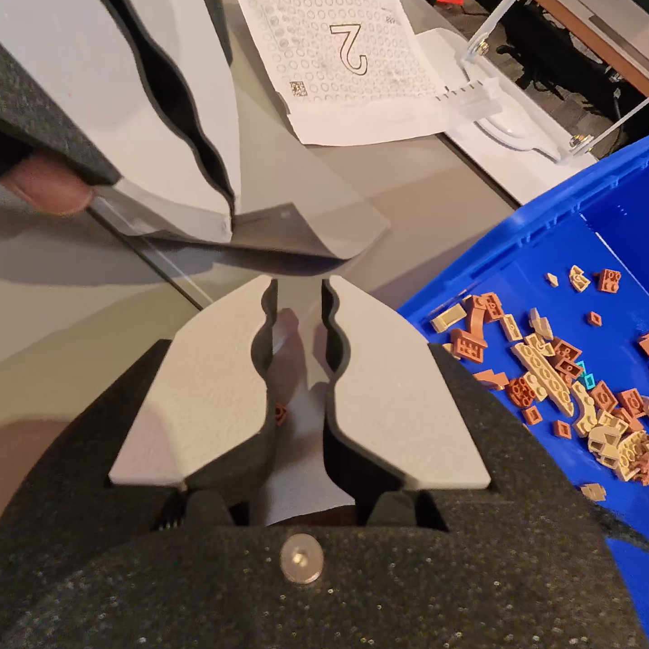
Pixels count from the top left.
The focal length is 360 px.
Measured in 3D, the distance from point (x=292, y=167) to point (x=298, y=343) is eleven centimetres.
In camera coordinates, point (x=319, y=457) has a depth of sixteen centimetres.
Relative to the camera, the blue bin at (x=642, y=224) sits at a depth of twenty-nine centimetres.
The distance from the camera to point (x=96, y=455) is six centimetres.
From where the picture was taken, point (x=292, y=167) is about twenty-one centimetres away.
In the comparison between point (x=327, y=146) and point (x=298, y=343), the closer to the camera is point (x=298, y=343).
